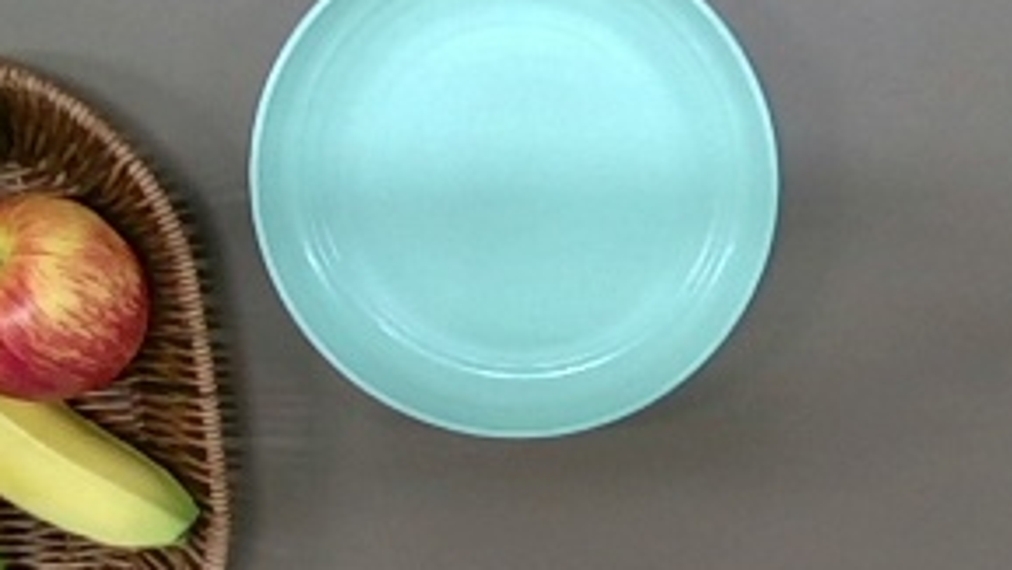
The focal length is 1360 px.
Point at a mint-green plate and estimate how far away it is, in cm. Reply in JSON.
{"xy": [513, 145], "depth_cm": 52.7}
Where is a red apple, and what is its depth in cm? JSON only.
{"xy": [29, 288], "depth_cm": 46.8}
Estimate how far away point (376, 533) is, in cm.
57.2
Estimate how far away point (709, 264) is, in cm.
53.1
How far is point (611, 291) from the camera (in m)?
0.54
